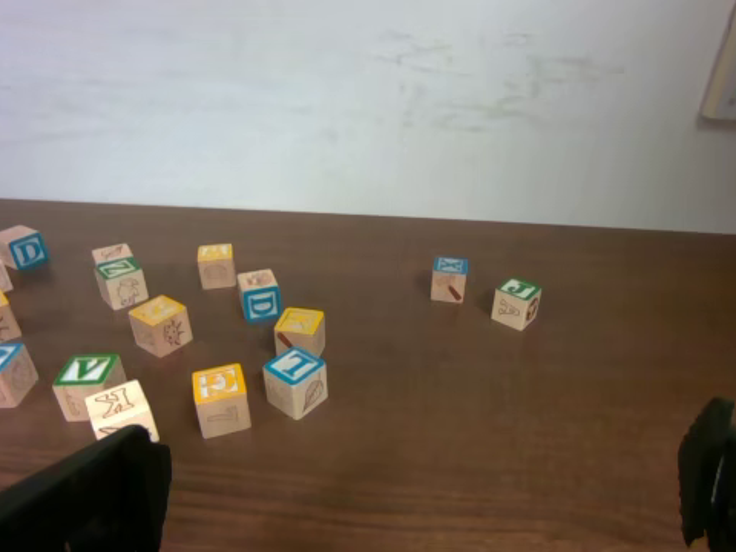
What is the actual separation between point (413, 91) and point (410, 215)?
0.504 ft

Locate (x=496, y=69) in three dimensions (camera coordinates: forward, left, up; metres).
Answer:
(0.541, -0.142, 0.229)

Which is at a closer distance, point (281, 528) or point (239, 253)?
point (281, 528)

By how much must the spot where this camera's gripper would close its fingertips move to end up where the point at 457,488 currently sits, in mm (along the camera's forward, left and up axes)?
(192, -47, -89)

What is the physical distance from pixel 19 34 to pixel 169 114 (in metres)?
0.171

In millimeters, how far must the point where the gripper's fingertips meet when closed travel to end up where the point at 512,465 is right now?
237

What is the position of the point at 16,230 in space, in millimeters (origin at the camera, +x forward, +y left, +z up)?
(509, 346, 45)

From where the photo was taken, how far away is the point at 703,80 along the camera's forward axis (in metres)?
0.526

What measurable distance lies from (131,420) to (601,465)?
0.286 m

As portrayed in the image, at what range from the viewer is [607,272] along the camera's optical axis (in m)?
0.520

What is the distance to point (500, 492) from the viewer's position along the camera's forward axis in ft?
0.930

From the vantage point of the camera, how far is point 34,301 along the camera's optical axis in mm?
459

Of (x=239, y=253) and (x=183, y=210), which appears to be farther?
(x=183, y=210)

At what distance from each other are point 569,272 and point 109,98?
1.836 feet

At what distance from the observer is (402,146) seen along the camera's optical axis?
595 millimetres

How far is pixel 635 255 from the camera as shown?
0.554m

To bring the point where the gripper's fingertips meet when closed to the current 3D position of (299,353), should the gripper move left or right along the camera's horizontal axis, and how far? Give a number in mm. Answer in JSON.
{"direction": "left", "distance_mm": 52}

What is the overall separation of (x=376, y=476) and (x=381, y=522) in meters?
0.030

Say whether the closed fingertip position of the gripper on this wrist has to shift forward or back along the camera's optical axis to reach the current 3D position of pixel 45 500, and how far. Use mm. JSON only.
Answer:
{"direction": "back", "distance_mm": 28}

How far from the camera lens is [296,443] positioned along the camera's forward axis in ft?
1.039

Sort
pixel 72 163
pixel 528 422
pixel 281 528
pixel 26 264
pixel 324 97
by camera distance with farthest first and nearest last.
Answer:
pixel 72 163
pixel 324 97
pixel 26 264
pixel 528 422
pixel 281 528

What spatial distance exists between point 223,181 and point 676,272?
54.4 cm

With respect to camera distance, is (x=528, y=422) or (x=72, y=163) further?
(x=72, y=163)

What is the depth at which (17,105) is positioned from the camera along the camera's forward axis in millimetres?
608

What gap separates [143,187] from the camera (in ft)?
2.136

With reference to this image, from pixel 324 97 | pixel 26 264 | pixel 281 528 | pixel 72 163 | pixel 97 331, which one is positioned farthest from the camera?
pixel 72 163

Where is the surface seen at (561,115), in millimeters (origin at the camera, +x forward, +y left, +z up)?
(559, -225, 185)
